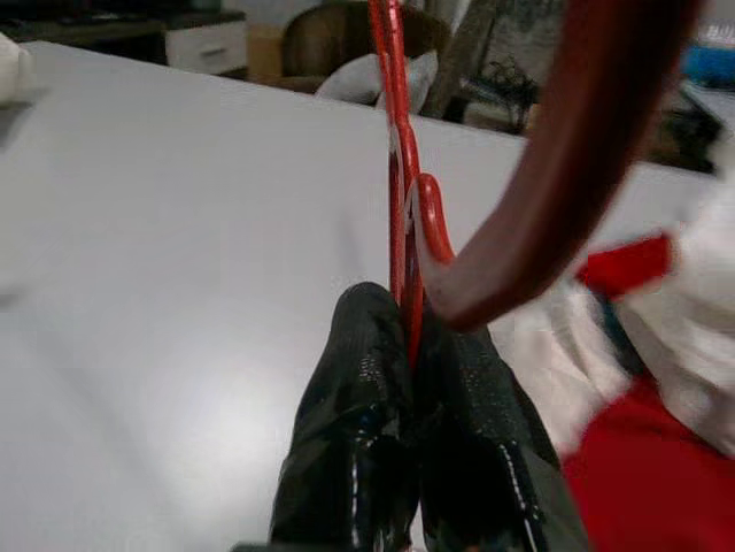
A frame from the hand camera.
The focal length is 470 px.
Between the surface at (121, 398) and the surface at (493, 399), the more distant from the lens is the surface at (121, 398).
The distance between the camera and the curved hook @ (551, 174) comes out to 46 mm.
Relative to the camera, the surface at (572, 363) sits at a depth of 270 mm.
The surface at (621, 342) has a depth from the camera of 288 mm.
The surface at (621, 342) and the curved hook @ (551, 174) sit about 284 mm from each other.
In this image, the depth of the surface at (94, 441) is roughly 215 mm.
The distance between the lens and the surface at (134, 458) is 210 mm.
